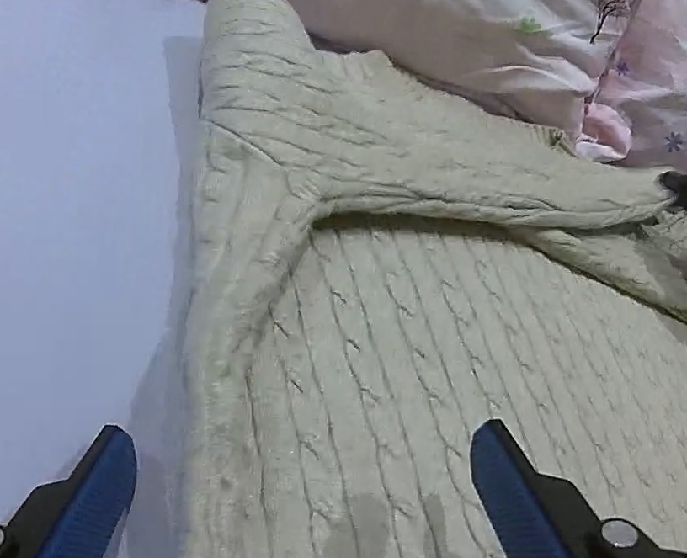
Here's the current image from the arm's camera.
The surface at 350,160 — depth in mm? Depth: 196 millimeters.
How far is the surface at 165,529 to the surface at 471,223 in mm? About 201 millimeters.
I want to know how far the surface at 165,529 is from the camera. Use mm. I'd estimate 102 millimeters.
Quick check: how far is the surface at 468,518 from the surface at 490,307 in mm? Looks like 97 millimeters.
